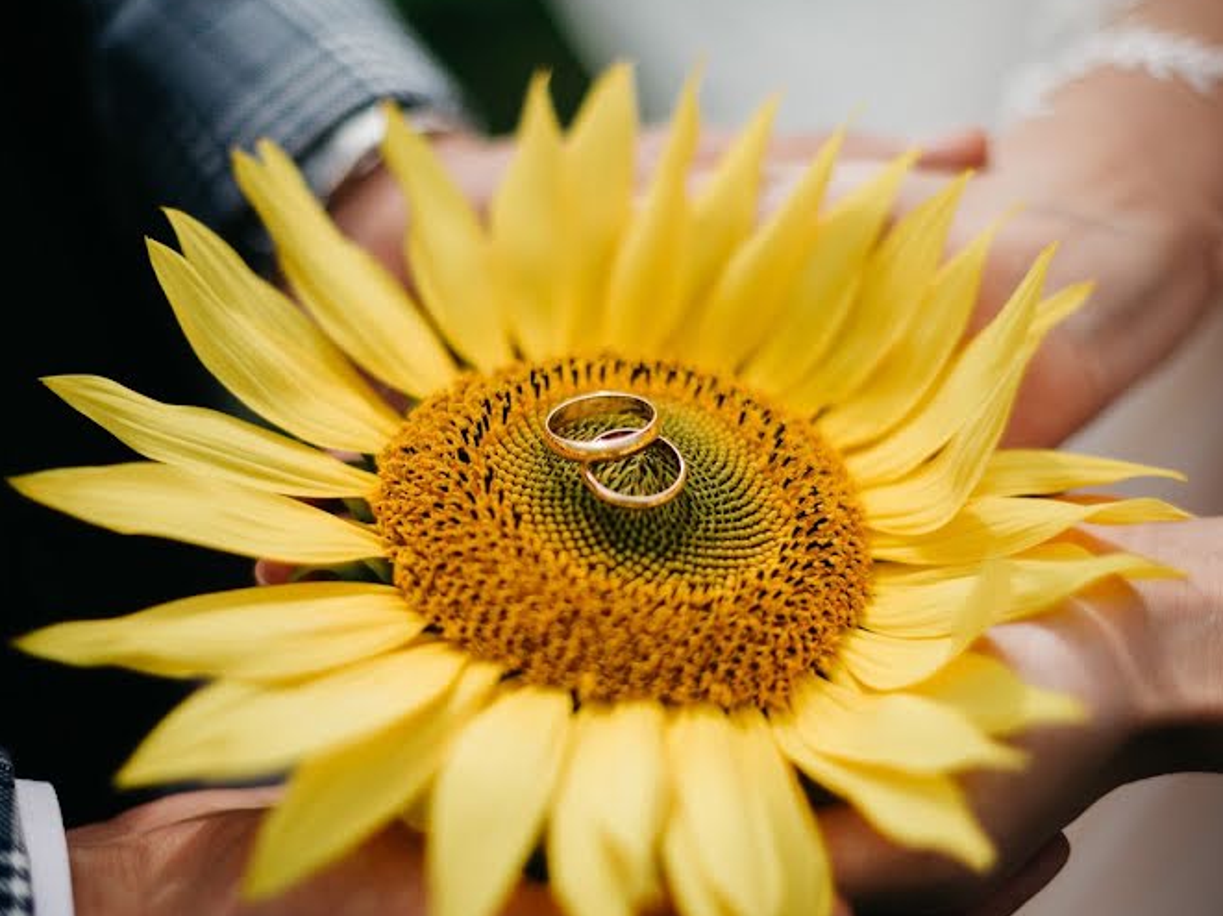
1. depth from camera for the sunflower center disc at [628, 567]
The sunflower center disc at [628, 567] sits about 13.8 inches away.
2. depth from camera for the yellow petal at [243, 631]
The yellow petal at [243, 631] sits about 12.9 inches away.
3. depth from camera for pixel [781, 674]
Pixel [781, 674] sits about 13.7 inches away.
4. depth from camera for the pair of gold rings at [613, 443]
The pair of gold rings at [613, 443] sits about 14.4 inches away.
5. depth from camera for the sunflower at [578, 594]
The sunflower at [578, 594] sits about 13.5 inches away.
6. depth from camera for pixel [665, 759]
Pixel [665, 759] sits about 13.1 inches away.
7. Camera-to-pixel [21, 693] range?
That's 18.6 inches.
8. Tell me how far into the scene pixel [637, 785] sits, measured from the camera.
Somewhere near 12.6 inches.
